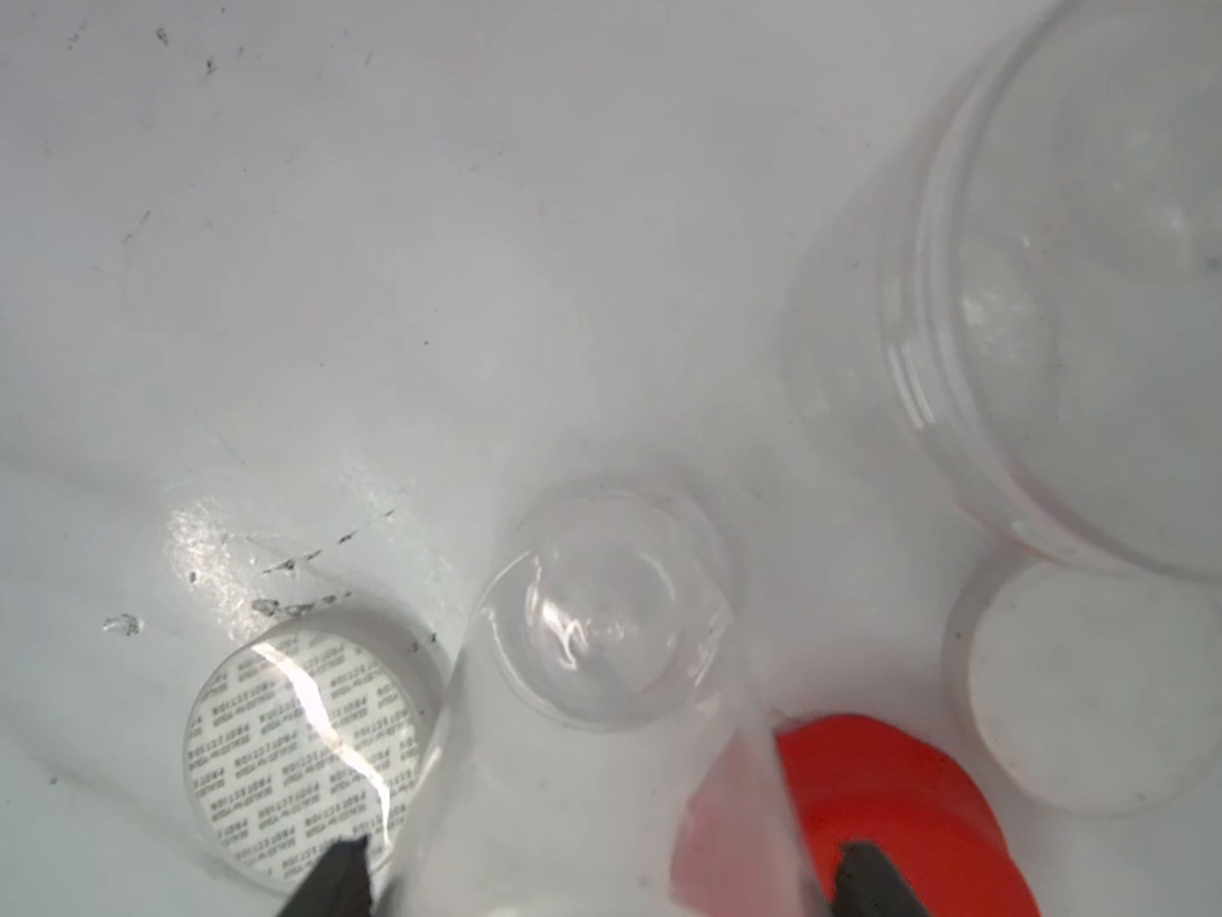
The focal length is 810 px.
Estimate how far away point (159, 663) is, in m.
0.189
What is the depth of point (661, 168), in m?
0.178
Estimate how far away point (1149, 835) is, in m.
0.177
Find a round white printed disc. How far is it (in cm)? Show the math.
Pixel: (301, 729)
Edge pixels: (254, 879), (345, 635)
Apparent size = √((345 - 254)² + (879 - 635)²) = 260 px
Physical size ≈ 5.7 cm
Distance = focal length · physical size / apparent size = 810 · 5.7 / 260 = 17.8 cm
